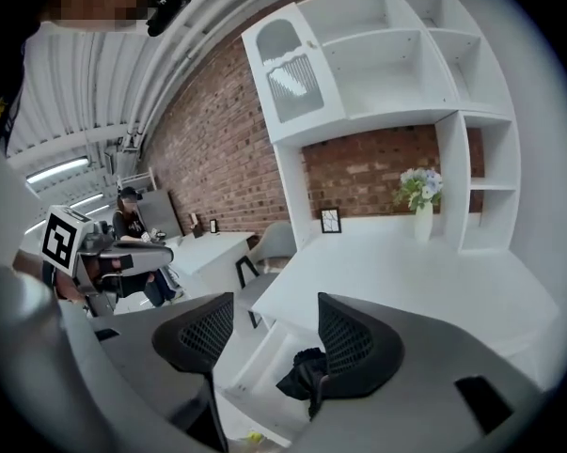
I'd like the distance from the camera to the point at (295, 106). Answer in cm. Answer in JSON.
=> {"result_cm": 42.3}
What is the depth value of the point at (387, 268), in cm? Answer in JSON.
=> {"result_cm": 42.7}
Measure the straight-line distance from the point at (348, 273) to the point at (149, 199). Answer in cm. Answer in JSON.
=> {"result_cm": 232.5}
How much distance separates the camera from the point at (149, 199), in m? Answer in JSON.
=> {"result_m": 1.468}
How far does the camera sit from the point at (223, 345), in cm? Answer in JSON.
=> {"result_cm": 7.4}
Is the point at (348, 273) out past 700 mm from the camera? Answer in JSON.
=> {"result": false}
